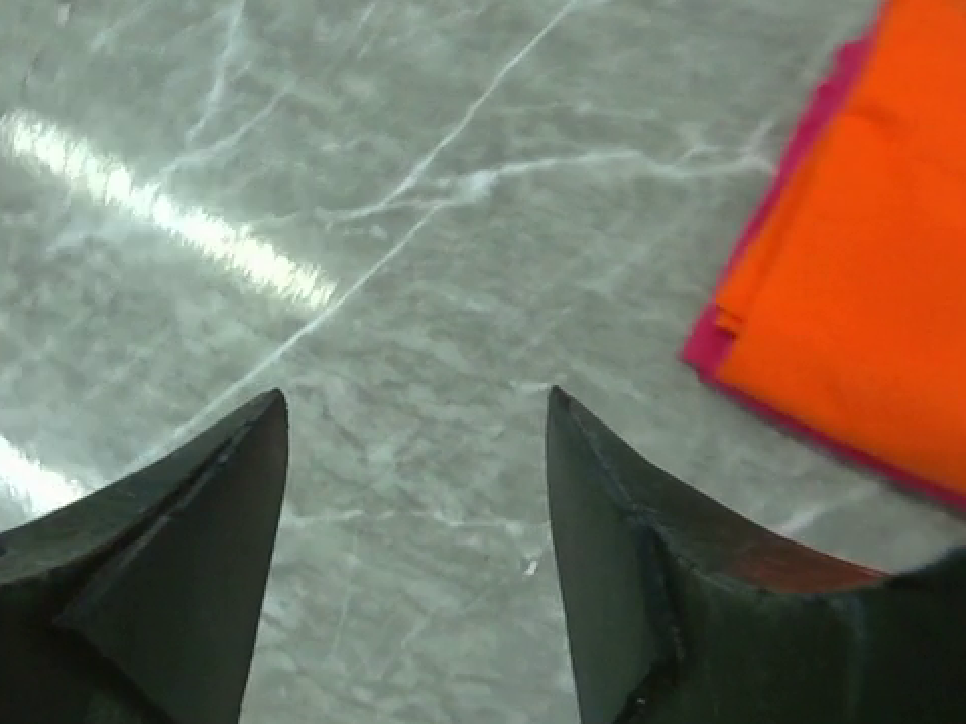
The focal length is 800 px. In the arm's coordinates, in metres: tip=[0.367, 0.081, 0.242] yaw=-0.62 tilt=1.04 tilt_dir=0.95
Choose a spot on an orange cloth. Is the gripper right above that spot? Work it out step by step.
Orange cloth: at (894, 307)
Going straight down, the gripper lands at: (435, 432)
Gap right in the picture ~ 0.196 m
Gap up in the picture ~ 0.051 m
Picture right, in the arm's axes = (cos(yaw), sin(yaw)) = (cos(-0.62), sin(-0.62)) = (0.814, -0.581)
Picture up, in the arm's axes = (-sin(yaw), cos(yaw)) = (0.581, 0.814)
Move = gap right * picture right + gap up * picture up = 0.196 * (0.814, -0.581) + 0.051 * (0.581, 0.814) = (0.189, -0.072) m
New position = tip + move = (0.367, 0.081) + (0.189, -0.072) = (0.556, 0.009) m
Distance to move = sqrt(0.189**2 + (-0.072)**2) = 0.202 m
Lined up (within 0.02 m)? 0.202 >= 0.02, so no
